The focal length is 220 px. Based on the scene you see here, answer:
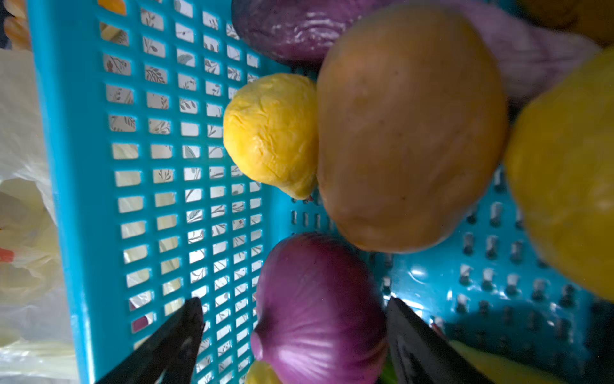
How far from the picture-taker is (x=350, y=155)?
70 mm

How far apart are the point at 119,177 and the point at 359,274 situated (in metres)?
0.112

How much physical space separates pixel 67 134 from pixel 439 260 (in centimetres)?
16.8

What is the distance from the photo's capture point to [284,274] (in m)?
0.102

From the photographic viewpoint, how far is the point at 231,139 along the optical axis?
0.329 feet

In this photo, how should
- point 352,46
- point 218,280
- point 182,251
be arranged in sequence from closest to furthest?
point 352,46, point 182,251, point 218,280

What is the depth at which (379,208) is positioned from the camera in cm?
7.2

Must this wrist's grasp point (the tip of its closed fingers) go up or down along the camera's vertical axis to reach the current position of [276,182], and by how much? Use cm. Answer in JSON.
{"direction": "up", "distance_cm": 5.2}

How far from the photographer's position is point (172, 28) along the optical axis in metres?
0.097

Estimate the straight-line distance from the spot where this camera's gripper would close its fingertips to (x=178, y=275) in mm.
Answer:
61

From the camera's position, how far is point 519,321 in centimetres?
10.2

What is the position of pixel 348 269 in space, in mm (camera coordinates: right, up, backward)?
(24, -36, -100)

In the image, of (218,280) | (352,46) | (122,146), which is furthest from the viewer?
(218,280)

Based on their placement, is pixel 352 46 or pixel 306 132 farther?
pixel 306 132

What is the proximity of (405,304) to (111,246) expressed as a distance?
118 mm

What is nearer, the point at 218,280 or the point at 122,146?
the point at 122,146

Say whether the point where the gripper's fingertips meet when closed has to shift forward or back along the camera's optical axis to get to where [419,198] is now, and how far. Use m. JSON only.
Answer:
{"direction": "back", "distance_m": 0.028}

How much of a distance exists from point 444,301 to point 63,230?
173mm

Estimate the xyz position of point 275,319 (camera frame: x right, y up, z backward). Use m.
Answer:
(-0.009, -0.054, -0.094)

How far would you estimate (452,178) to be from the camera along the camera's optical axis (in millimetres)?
63

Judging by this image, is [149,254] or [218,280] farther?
[218,280]

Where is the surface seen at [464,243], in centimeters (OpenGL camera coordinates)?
(8.5, -2.7, -10.9)

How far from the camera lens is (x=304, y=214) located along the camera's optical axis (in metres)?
0.150

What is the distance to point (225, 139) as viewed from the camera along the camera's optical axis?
10.5cm

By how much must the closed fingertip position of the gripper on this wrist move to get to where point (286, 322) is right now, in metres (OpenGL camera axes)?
(-0.003, -0.003, 0.003)

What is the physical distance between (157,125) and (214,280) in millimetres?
85

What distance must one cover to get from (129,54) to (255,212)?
9.8 centimetres
